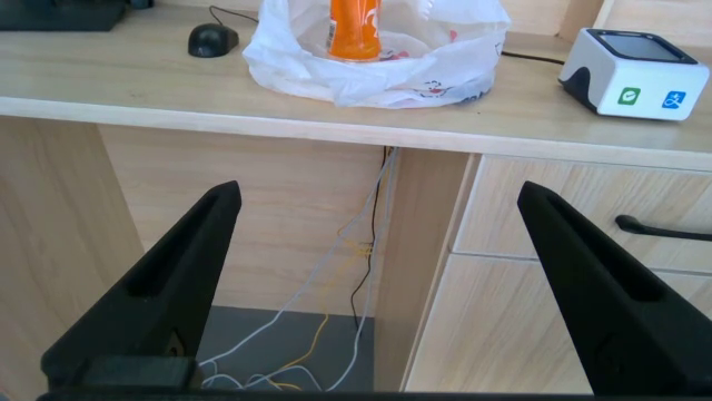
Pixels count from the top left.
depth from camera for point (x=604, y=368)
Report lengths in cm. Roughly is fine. Depth: 9 centimetres.
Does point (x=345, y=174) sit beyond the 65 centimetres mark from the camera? yes
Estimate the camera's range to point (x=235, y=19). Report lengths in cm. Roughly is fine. 63 centimetres or so.
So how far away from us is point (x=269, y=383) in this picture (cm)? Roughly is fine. It's roughly 107 centimetres from the lens.
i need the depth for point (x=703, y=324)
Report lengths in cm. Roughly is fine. Maybe 7 centimetres.
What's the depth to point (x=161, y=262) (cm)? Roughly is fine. Approximately 9 centimetres.
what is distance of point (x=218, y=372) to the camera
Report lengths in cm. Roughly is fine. Approximately 108 centimetres.
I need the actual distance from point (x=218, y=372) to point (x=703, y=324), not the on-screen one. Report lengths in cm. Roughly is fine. ~121 centimetres
